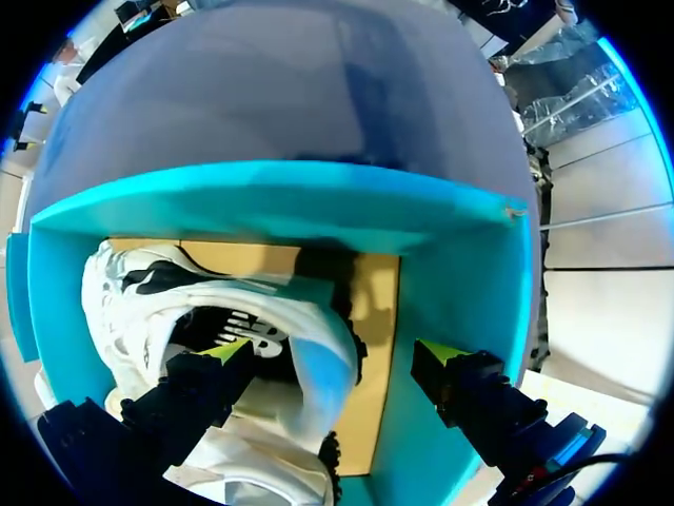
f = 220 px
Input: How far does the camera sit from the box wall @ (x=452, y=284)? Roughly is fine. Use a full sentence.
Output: The camera is separated from the box wall @ (x=452, y=284) by 0.11 m.
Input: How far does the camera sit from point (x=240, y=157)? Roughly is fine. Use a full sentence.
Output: The camera is separated from point (x=240, y=157) by 0.19 m.
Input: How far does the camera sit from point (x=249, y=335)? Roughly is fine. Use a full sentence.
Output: The camera is separated from point (x=249, y=335) by 0.14 m.
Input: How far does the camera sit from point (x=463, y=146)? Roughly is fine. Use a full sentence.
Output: The camera is separated from point (x=463, y=146) by 0.21 m.
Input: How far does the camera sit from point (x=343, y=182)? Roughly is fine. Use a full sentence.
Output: The camera is separated from point (x=343, y=182) by 0.06 m.
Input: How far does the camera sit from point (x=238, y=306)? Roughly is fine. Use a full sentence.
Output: The camera is separated from point (x=238, y=306) by 0.10 m.
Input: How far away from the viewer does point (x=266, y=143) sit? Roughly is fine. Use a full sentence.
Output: The distance between the lens and point (x=266, y=143) is 0.20 m.
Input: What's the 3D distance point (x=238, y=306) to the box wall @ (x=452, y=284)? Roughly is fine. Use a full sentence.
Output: Point (x=238, y=306) and the box wall @ (x=452, y=284) are 0.11 m apart.
